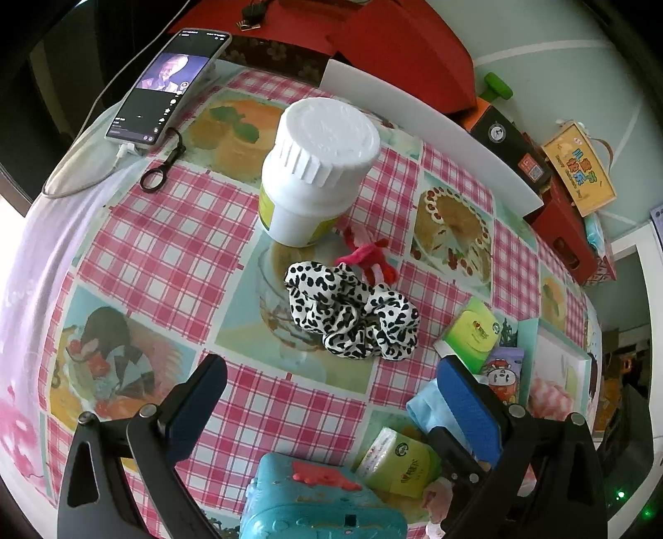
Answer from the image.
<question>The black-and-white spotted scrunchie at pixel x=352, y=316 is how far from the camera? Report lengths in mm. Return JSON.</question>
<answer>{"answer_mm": 160}</answer>
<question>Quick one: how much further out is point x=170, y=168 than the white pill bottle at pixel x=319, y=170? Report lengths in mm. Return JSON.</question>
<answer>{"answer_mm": 70}</answer>
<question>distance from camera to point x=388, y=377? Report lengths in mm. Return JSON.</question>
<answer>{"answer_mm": 184}</answer>
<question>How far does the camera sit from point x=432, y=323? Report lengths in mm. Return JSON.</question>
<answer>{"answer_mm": 210}</answer>
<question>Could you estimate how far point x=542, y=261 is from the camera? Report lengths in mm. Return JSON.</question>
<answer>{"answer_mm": 303}</answer>
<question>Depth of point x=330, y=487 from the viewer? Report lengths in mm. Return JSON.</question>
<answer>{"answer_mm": 106}</answer>
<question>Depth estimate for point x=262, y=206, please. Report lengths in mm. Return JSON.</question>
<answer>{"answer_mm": 157}</answer>
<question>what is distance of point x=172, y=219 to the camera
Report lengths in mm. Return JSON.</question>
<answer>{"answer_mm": 164}</answer>
